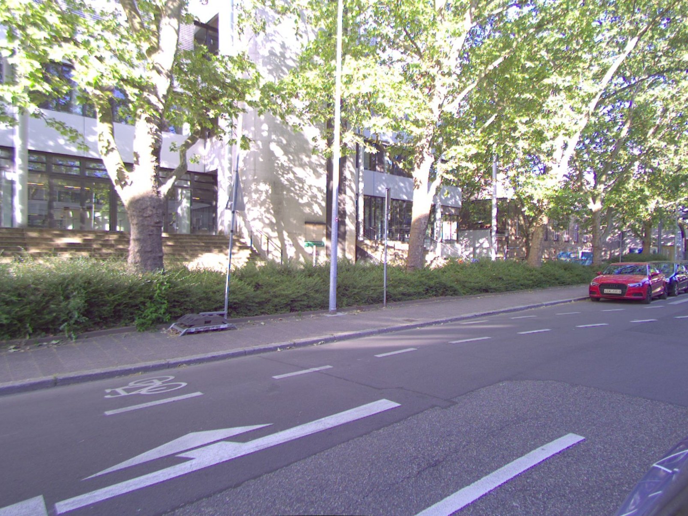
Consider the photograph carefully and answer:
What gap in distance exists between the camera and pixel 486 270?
1775 centimetres

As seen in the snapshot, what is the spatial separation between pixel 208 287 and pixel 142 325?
1.67m

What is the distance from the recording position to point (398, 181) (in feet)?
105

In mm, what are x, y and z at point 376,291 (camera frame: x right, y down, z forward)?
(911, 909, 11980)

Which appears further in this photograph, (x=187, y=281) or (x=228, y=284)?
(x=187, y=281)

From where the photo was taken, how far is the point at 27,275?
7.25 meters

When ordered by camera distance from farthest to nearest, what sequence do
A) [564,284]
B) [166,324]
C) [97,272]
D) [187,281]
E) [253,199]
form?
[564,284] > [253,199] > [187,281] > [166,324] > [97,272]

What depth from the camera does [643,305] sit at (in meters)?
14.1

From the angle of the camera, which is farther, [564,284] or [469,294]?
[564,284]

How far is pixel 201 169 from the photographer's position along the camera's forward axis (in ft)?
71.0

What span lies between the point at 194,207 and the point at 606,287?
19.8m

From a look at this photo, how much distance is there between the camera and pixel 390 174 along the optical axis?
103 ft

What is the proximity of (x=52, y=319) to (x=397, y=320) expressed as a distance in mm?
6767

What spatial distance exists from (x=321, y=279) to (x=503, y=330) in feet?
15.8

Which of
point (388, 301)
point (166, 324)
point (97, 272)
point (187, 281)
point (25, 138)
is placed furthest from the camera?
point (25, 138)

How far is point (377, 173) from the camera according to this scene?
100 feet

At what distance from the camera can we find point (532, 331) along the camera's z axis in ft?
29.1

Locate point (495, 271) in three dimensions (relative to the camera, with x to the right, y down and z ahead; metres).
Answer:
(6.17, 0.51, 17.77)

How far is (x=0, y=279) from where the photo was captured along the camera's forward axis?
6.49 m

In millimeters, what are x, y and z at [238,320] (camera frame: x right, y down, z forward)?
(-2226, 1271, 8952)

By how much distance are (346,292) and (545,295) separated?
8727mm

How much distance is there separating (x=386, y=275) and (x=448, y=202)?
2589 centimetres

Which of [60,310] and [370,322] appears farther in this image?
[370,322]
